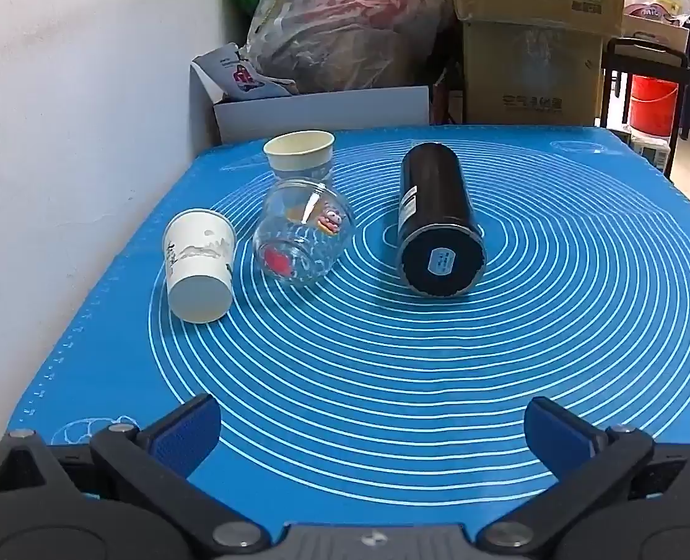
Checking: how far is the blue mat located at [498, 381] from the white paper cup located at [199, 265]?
Around 0.234 metres.

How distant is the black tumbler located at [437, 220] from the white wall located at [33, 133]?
That's roughly 0.382 metres.

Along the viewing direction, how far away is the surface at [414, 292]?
It's about 0.370 metres away.

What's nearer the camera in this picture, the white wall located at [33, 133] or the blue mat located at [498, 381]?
Closer: the blue mat

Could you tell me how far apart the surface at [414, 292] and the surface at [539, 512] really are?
Straight line: 0.311 metres.

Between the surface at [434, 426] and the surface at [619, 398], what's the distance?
Roughly 0.125 metres.

